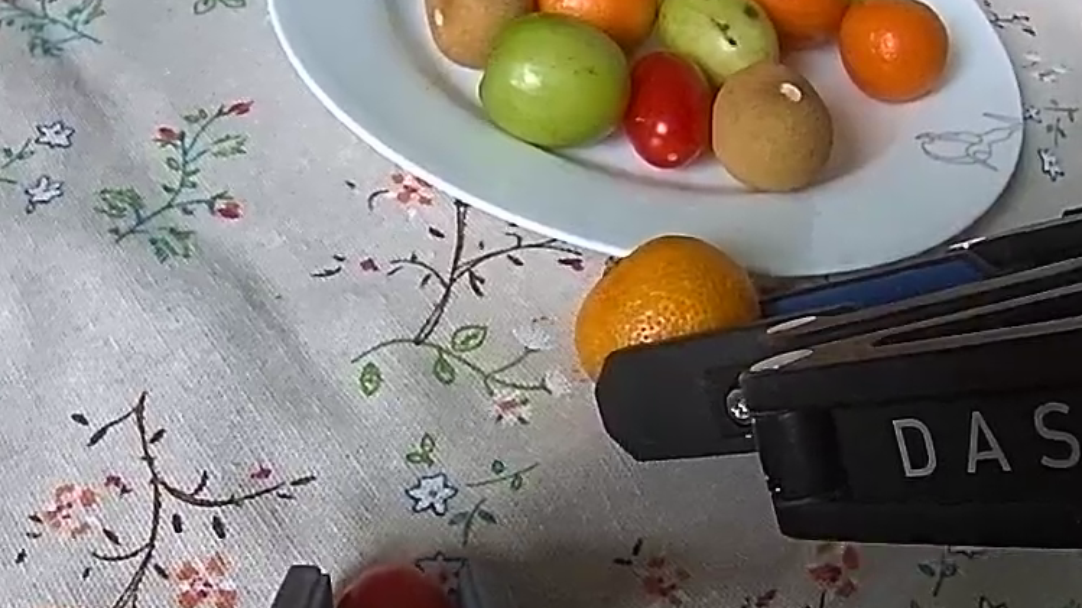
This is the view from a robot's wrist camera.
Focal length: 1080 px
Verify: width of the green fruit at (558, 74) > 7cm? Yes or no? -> no
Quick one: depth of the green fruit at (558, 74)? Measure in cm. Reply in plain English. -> The distance between the camera and the green fruit at (558, 74) comes out to 22.4cm.
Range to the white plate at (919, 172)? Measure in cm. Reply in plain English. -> Looking through the camera, the white plate at (919, 172) is about 23.4cm away.
